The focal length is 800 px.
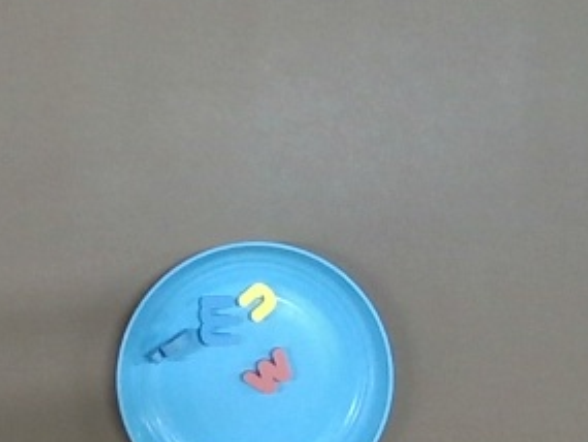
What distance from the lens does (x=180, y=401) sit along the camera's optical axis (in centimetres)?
57.9

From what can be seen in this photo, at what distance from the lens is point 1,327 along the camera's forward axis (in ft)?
1.869

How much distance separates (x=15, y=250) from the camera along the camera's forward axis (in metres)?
0.570

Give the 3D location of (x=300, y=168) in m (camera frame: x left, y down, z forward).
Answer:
(-0.003, -0.038, 0.589)

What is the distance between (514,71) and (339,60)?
0.424 feet

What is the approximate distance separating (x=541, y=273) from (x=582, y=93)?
135 millimetres

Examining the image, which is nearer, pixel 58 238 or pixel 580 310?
pixel 58 238

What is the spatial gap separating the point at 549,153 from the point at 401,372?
195 millimetres

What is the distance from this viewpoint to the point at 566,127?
609mm

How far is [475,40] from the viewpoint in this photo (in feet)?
1.970

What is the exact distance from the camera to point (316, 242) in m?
0.592

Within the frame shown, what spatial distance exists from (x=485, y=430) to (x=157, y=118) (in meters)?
0.336

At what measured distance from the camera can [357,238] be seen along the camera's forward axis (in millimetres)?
595

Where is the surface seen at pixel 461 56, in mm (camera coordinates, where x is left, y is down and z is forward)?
(-121, -120, 600)

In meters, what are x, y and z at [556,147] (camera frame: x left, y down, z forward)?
(-0.191, -0.054, 0.608)

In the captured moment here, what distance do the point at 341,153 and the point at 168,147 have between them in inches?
4.99

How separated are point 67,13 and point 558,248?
40.0 cm

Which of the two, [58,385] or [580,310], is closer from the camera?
[58,385]

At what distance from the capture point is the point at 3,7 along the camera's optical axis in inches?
22.24

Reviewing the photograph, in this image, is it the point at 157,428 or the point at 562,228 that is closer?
the point at 157,428

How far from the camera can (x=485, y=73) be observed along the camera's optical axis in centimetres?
60.2
